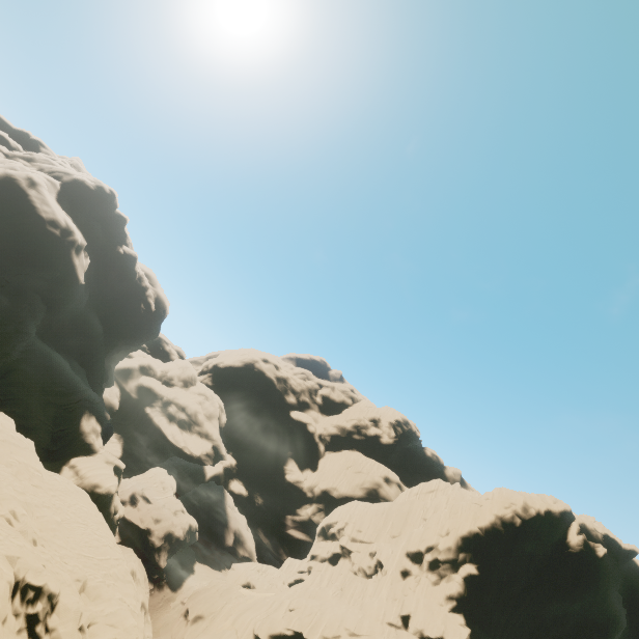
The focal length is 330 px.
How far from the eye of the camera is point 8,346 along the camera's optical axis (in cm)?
3344

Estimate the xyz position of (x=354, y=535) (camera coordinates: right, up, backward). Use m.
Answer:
(5.88, -36.87, -57.21)

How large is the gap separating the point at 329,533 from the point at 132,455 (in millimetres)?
46033

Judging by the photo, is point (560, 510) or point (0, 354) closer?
point (0, 354)

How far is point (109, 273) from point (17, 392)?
2594cm

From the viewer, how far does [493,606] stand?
127 feet

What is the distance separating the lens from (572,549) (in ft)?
129

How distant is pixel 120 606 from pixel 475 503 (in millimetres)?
41991

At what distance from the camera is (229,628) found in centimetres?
4070

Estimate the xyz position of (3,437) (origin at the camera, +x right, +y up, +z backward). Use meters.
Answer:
(-23.79, -8.85, -24.86)

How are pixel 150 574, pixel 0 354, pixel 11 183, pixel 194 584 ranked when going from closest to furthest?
pixel 0 354 < pixel 11 183 < pixel 150 574 < pixel 194 584

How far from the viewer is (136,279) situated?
6184cm

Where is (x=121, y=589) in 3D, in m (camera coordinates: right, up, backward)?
(-14.30, -19.51, -24.10)

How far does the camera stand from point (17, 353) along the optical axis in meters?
35.2

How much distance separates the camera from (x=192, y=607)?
42.1 metres

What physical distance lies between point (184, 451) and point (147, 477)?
13545 mm

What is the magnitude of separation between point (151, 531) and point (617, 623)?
60590 millimetres

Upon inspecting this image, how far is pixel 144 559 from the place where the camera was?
47.9 m

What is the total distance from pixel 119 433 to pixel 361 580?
192 ft

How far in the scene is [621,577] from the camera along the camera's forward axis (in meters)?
42.3

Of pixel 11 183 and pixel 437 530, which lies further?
pixel 437 530

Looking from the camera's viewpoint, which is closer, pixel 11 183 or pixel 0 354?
pixel 0 354

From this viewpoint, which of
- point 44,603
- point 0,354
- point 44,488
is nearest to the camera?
point 44,603
